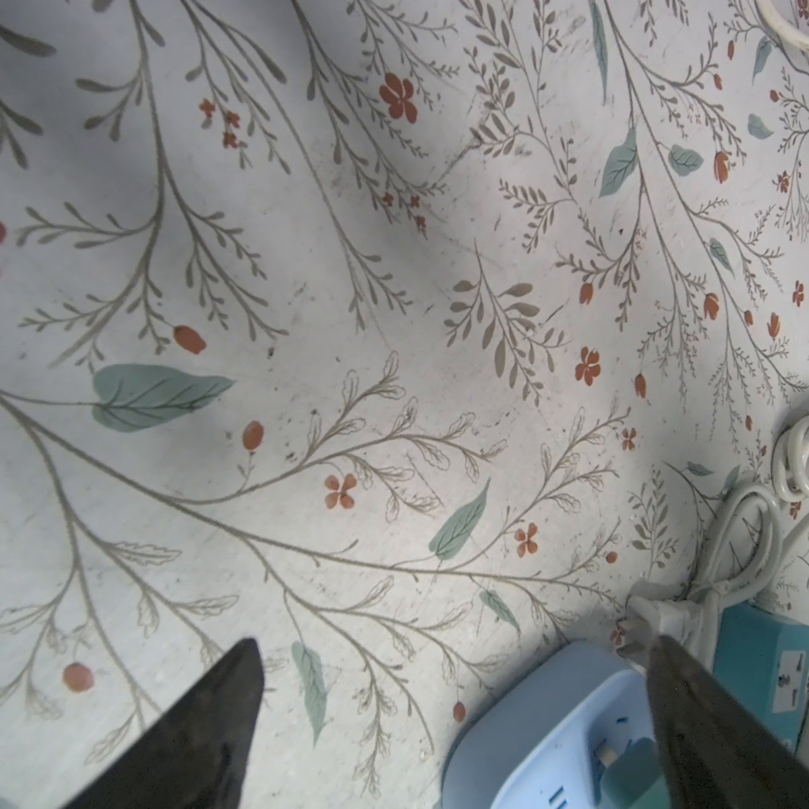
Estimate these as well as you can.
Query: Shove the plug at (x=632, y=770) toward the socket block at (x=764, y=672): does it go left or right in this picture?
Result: right
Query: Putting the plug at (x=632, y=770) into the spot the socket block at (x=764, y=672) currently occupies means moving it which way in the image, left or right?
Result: right
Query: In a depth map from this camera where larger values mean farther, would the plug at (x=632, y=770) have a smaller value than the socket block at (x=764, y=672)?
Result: yes
